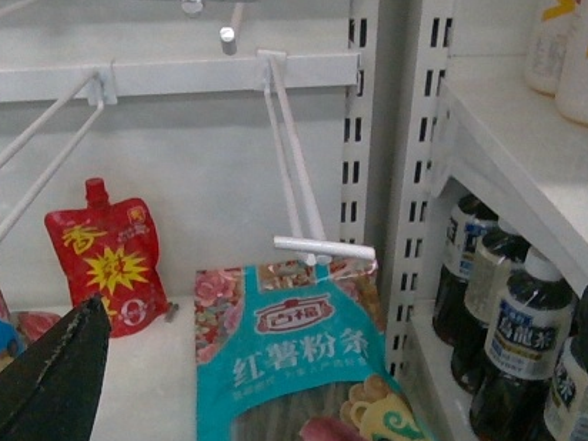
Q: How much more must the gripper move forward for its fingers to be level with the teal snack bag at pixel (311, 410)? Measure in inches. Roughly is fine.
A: 9 inches
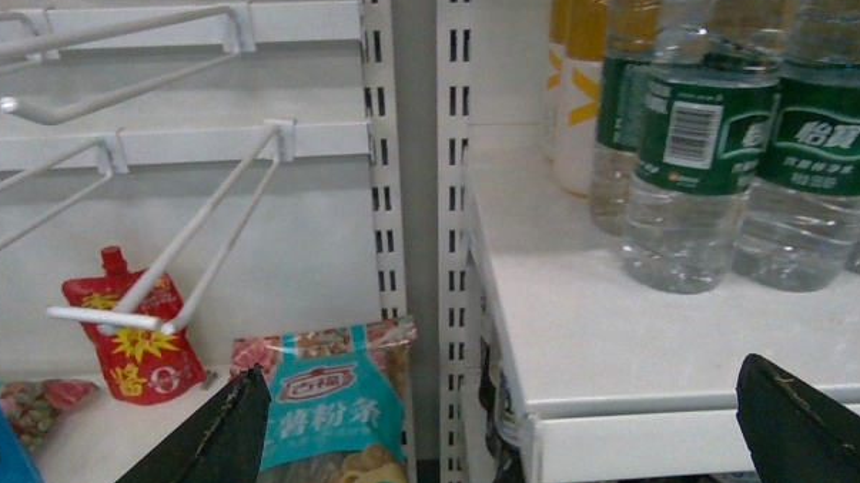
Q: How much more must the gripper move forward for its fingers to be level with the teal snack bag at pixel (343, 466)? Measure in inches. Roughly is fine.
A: 9 inches
